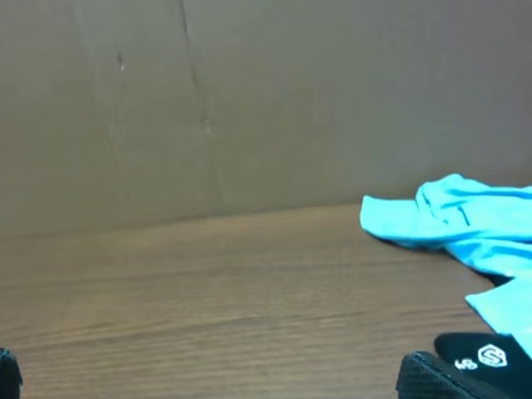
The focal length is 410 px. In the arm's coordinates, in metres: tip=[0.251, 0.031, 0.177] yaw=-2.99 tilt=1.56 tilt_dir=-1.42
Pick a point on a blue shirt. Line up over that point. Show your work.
Blue shirt: at (512, 232)
Going straight down, the gripper lands: below the picture
Gap right in the picture: about 0.280 m
Gap up in the picture: about 0.288 m
Picture right, in the arm's axes = (cos(yaw), sin(yaw)) = (cos(-2.99), sin(-2.99)) = (-0.989, -0.151)
Picture up, in the arm's axes = (-sin(yaw), cos(yaw)) = (0.151, -0.989)
Move = gap right * picture right + gap up * picture up = 0.280 * (-0.989, -0.151) + 0.288 * (0.151, -0.989) = (-0.233, -0.327) m
New position = tip + move = (0.251, 0.031) + (-0.233, -0.327) = (0.018, -0.296) m
Distance to move = sqrt((-0.233)^2 + (-0.327)^2) = 0.402 m
Lined up already (within 0.02 m)? 0.402 >= 0.02, so no
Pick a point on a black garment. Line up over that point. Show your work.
Black garment: at (493, 364)
Going straight down, the gripper lands: below the picture
Gap right in the picture: about 0.179 m
Gap up in the picture: about 0.149 m
Picture right, in the arm's axes = (cos(yaw), sin(yaw)) = (cos(-2.99), sin(-2.99)) = (-0.989, -0.151)
Picture up, in the arm's axes = (-sin(yaw), cos(yaw)) = (0.151, -0.989)
Move = gap right * picture right + gap up * picture up = 0.179 * (-0.989, -0.151) + 0.149 * (0.151, -0.989) = (-0.155, -0.174) m
New position = tip + move = (0.251, 0.031) + (-0.155, -0.174) = (0.096, -0.143) m
Distance to move = sqrt((-0.155)^2 + (-0.174)^2) = 0.233 m
Lined up already (within 0.02 m)? 0.233 >= 0.02, so no
